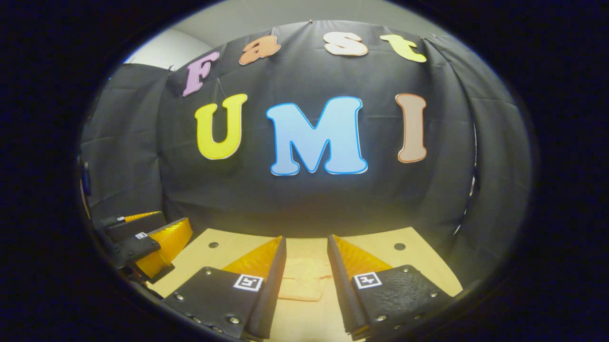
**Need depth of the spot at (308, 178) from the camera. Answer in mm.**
654 mm

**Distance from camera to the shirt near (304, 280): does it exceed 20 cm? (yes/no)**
yes

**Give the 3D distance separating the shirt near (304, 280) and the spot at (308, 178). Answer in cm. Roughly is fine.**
46 cm

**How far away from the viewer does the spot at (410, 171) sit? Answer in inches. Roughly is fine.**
22 in

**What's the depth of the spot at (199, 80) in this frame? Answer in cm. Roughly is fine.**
63 cm

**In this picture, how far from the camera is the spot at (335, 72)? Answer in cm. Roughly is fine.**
55 cm

